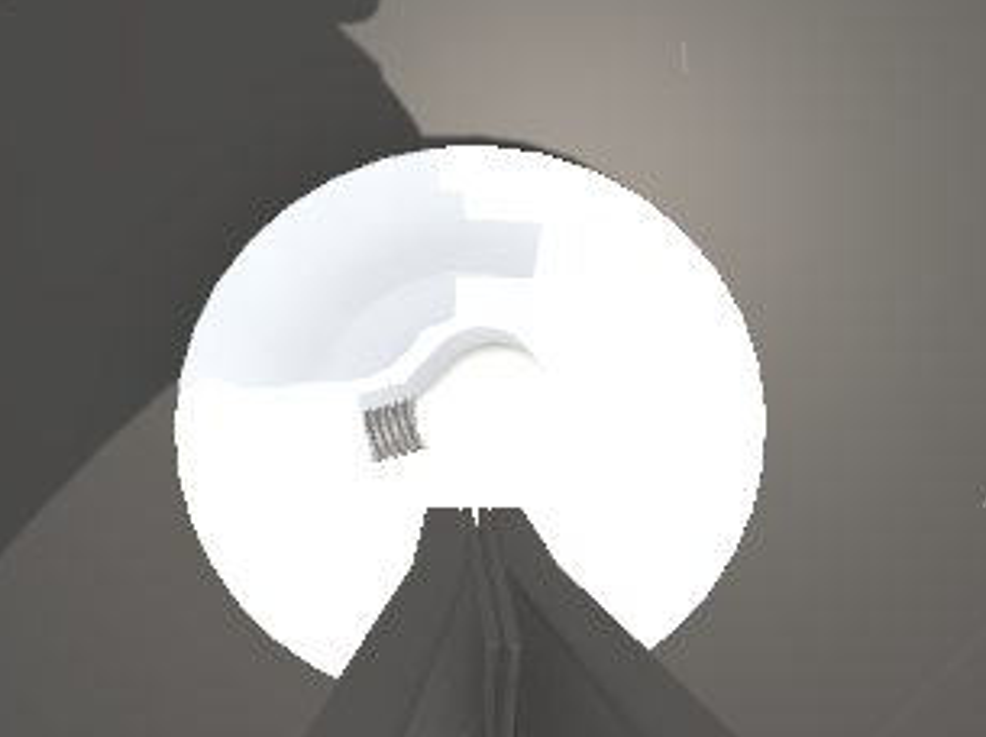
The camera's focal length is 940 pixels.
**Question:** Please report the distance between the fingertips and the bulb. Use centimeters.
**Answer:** 9.6

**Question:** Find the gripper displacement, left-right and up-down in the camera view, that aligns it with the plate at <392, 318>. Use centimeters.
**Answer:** left 1.1, then up 1.0

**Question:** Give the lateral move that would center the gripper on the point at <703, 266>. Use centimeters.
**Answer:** right 6.2

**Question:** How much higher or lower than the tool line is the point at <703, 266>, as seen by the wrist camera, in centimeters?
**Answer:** up 2.6

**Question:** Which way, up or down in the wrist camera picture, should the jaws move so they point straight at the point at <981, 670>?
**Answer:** down

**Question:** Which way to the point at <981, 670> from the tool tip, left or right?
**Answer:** right

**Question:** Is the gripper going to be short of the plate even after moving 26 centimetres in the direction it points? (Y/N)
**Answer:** N.

